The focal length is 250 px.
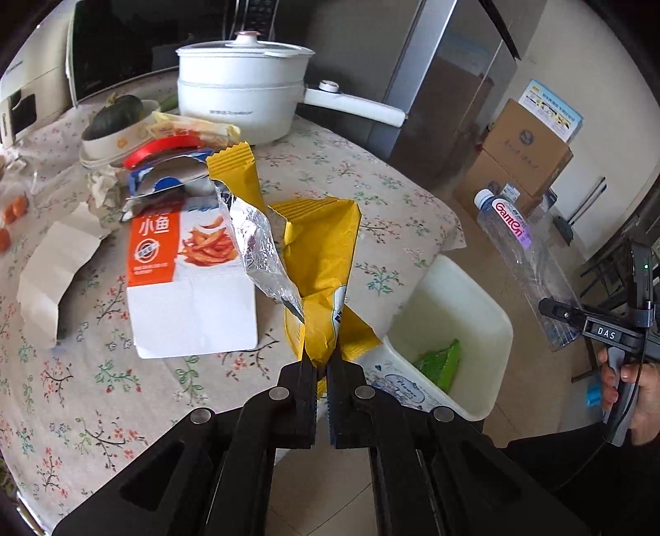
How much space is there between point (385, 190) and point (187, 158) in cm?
30.1

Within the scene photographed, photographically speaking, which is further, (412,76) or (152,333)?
(412,76)

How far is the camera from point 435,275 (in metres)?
0.42

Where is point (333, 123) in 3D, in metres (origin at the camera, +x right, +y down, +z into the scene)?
(0.029, -0.407, 0.579)

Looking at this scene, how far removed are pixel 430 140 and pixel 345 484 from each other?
91.5cm

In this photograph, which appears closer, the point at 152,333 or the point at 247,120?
the point at 152,333

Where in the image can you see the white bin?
(493, 330)

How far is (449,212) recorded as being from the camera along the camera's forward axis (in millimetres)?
401

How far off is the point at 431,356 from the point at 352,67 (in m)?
0.71

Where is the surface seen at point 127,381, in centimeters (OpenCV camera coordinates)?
(-16.8, 8.8, 15.6)

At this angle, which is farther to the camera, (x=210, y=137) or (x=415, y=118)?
(x=415, y=118)

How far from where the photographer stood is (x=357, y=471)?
410 mm

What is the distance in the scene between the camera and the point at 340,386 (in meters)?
0.08

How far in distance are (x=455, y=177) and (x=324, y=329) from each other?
4.456ft

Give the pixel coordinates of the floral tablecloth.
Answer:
(103, 371)

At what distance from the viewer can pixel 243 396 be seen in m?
0.18

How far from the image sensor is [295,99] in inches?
13.60

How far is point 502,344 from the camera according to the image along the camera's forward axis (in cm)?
35.2

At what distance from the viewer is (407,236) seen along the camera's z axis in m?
0.33
